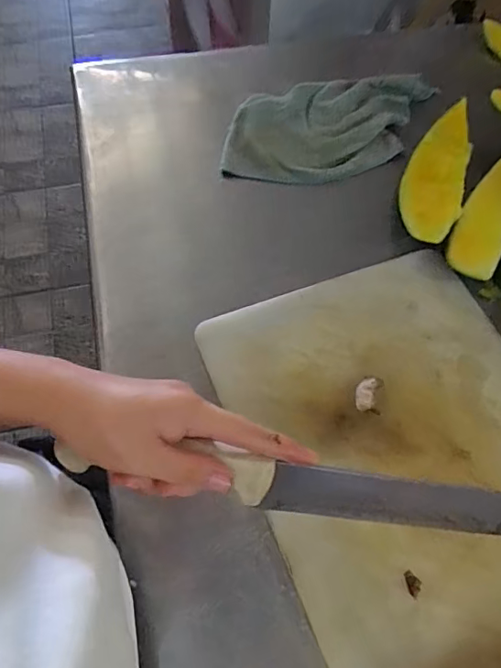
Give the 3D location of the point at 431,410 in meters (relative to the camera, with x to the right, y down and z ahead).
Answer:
(0.143, 0.060, 0.409)

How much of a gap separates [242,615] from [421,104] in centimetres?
53.2

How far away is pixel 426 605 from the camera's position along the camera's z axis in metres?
0.344

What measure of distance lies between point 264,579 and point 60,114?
5.475ft

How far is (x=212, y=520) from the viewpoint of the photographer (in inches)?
14.62

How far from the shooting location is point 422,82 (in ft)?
1.898

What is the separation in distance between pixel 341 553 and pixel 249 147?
1.270 feet

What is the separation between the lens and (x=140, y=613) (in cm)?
34.4

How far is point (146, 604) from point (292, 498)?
0.426 ft

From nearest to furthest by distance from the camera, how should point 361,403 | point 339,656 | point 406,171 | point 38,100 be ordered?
1. point 339,656
2. point 361,403
3. point 406,171
4. point 38,100

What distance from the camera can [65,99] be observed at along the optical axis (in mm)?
1606

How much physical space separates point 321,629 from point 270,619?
0.034 meters

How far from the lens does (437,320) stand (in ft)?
1.484

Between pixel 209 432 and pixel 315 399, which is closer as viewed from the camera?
pixel 209 432

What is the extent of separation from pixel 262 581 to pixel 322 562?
1.72 inches

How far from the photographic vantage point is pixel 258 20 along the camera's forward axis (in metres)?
1.216

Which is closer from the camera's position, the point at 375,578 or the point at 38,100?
the point at 375,578

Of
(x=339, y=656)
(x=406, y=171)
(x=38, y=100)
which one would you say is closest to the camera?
(x=339, y=656)

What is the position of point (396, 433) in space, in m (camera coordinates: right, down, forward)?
(0.111, 0.076, 0.395)

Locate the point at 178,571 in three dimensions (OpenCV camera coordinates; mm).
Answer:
(-51, 166, 357)

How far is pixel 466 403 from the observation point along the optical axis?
1.364ft

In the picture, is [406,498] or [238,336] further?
[238,336]

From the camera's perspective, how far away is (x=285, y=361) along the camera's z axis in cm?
42.3
